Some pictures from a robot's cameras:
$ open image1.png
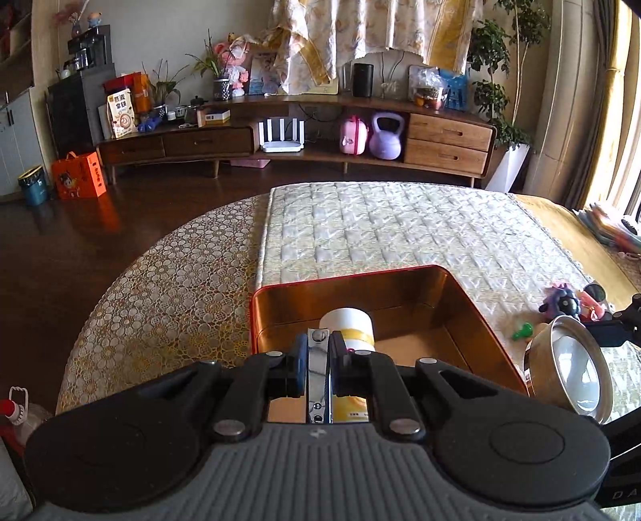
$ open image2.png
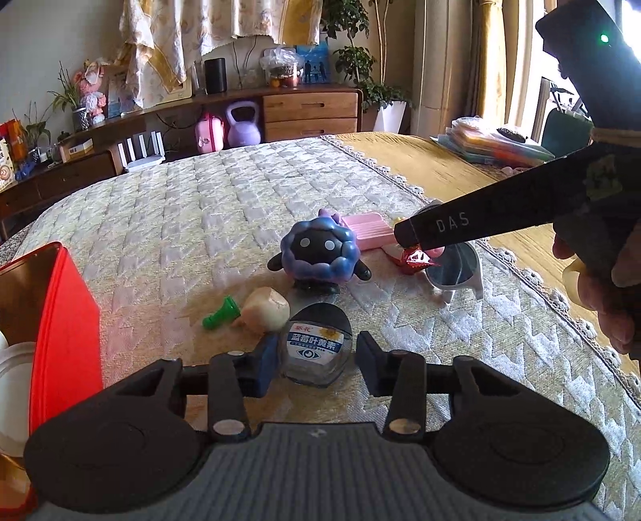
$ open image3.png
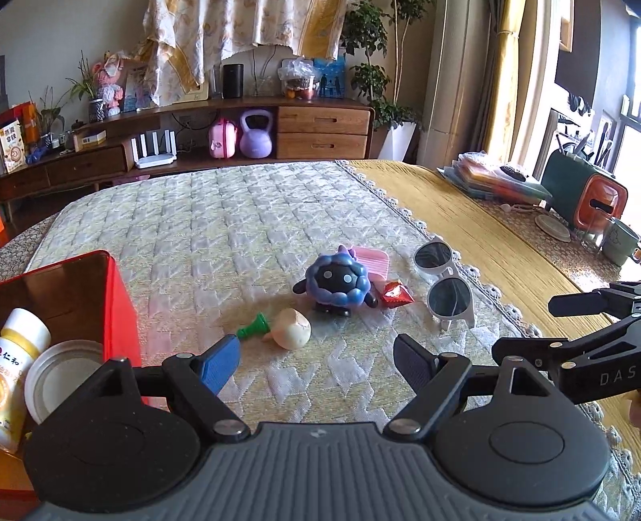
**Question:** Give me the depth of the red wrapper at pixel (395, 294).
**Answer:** The red wrapper at pixel (395, 294) lies at roughly 237 millimetres from the camera.

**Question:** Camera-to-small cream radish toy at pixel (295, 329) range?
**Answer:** The camera's distance to the small cream radish toy at pixel (295, 329) comes out to 201 millimetres.

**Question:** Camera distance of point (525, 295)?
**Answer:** Point (525, 295) is at a depth of 279 millimetres.

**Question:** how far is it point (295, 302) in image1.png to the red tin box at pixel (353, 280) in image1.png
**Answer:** The Euclidean distance from point (295, 302) in image1.png to the red tin box at pixel (353, 280) in image1.png measures 53 millimetres.

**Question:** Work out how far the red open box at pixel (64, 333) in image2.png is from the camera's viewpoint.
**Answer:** From the look of it, the red open box at pixel (64, 333) in image2.png is 114 millimetres from the camera.

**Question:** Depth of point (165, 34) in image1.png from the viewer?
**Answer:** The photo places point (165, 34) in image1.png at a depth of 1335 millimetres.

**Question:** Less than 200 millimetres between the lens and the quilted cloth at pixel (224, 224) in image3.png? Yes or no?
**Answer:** no

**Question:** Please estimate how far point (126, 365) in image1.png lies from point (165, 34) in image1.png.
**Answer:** The direct distance between point (126, 365) in image1.png and point (165, 34) in image1.png works out to 2118 millimetres.

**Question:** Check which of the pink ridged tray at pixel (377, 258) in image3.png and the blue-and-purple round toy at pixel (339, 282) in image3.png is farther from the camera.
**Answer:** Between the pink ridged tray at pixel (377, 258) in image3.png and the blue-and-purple round toy at pixel (339, 282) in image3.png, the one lying at greater depth is the pink ridged tray.

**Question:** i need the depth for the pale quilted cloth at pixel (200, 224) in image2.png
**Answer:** Relative to the camera, the pale quilted cloth at pixel (200, 224) in image2.png sits at a depth of 278 millimetres.

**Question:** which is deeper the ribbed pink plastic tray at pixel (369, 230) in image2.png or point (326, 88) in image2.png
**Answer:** Of the ribbed pink plastic tray at pixel (369, 230) in image2.png and point (326, 88) in image2.png, the one with the larger depth is point (326, 88) in image2.png.

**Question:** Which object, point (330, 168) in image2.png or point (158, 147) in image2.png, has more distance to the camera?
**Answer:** Between point (330, 168) in image2.png and point (158, 147) in image2.png, the more distant from the lens is point (158, 147) in image2.png.

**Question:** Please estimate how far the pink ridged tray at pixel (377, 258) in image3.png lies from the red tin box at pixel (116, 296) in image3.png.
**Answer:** The segment joining the pink ridged tray at pixel (377, 258) in image3.png and the red tin box at pixel (116, 296) in image3.png has a length of 241 millimetres.

